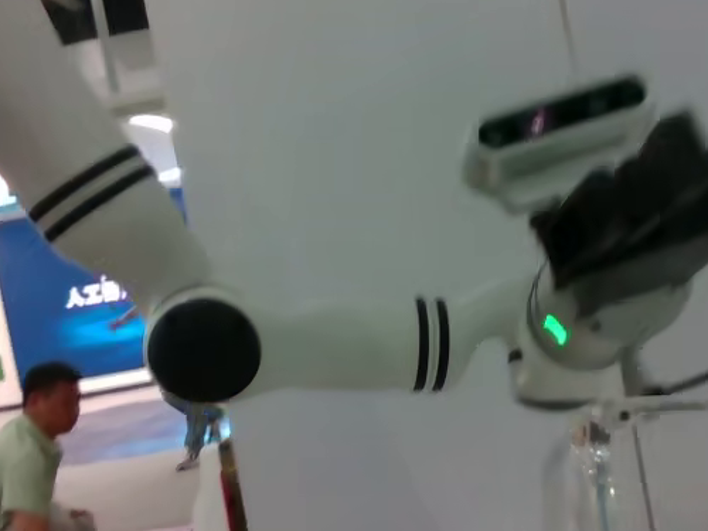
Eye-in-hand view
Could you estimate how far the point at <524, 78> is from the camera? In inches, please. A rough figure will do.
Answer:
30 in from the camera.
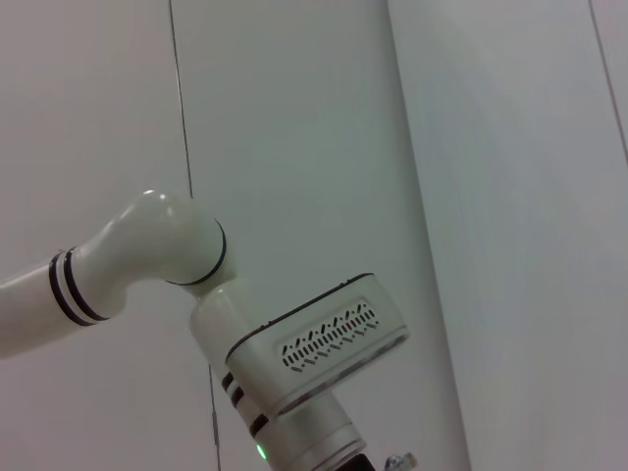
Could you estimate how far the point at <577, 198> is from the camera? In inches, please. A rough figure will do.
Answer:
25 in from the camera.
